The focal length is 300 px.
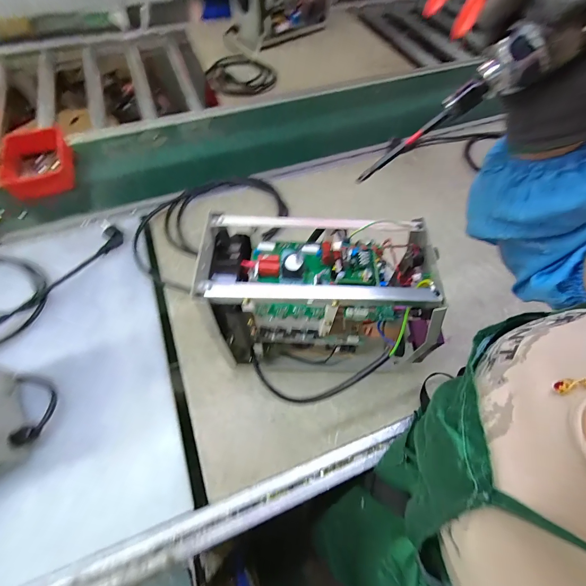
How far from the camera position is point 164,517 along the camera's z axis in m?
0.417

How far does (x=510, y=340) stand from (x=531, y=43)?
0.694 feet

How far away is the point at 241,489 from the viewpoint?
437 millimetres

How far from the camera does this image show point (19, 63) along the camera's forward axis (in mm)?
1183

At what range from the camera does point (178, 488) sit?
0.437m

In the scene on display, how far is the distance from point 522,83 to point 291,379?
0.455 metres

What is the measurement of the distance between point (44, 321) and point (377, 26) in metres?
1.547

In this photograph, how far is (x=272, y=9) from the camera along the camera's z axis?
108.7cm

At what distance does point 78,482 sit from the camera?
17.24 inches

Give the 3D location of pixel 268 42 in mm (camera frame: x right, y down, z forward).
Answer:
(-96, -971, 1161)

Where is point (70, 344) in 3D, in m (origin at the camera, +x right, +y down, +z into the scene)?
(-0.399, 0.093, 0.537)

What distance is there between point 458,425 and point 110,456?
1.592ft

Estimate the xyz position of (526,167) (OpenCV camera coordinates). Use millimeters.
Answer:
(202, -109, 259)

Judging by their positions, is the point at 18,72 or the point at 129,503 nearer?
the point at 129,503

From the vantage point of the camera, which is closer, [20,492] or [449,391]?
[449,391]

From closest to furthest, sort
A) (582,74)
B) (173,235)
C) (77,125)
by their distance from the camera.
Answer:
(582,74)
(173,235)
(77,125)

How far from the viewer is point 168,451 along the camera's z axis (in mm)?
459

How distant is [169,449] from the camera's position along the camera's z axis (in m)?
0.461

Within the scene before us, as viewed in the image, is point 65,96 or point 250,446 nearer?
point 250,446

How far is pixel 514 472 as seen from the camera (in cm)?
17.9

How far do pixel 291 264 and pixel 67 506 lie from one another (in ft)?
1.529

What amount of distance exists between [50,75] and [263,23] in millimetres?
765

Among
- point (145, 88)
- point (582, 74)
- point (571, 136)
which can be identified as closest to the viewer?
point (582, 74)
